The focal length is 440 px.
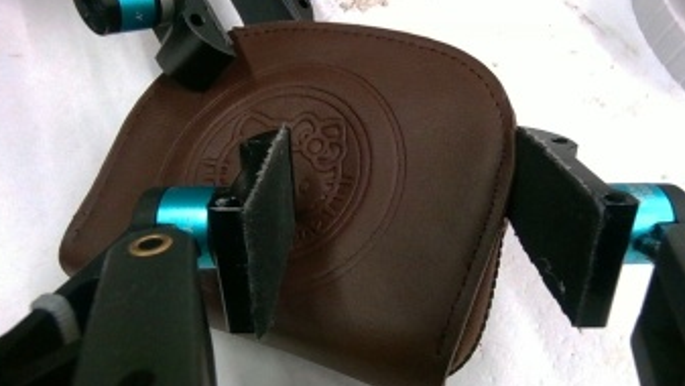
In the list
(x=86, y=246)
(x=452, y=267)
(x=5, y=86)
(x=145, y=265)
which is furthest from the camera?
(x=5, y=86)

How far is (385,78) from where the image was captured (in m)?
0.104

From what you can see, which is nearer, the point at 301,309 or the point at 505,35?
the point at 301,309

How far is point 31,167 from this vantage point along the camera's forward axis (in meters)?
0.147

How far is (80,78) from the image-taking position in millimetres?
165

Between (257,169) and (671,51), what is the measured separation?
181 mm

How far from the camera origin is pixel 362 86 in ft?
0.343

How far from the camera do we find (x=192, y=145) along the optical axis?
0.372 feet

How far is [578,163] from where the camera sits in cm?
8.0

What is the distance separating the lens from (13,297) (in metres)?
0.128

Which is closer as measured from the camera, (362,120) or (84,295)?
(84,295)

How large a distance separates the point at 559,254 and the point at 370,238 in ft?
0.120

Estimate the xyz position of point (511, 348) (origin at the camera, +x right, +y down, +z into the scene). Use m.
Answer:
(0.047, 0.044, 0.121)

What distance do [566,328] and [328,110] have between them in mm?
91

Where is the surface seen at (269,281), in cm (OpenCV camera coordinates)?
(-1.3, 1.6, 8.2)

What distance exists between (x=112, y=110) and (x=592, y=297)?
0.513 feet

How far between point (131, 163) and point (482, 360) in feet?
0.355

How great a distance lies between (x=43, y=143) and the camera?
0.498 ft

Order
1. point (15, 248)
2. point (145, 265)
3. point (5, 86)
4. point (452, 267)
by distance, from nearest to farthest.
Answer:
point (145, 265), point (452, 267), point (15, 248), point (5, 86)

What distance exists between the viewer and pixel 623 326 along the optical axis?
0.124 meters

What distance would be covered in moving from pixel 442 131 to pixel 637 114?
0.112 meters

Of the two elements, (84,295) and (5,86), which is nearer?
(84,295)

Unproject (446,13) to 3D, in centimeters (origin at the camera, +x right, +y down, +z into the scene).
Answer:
(4.4, -7.7, 18.5)
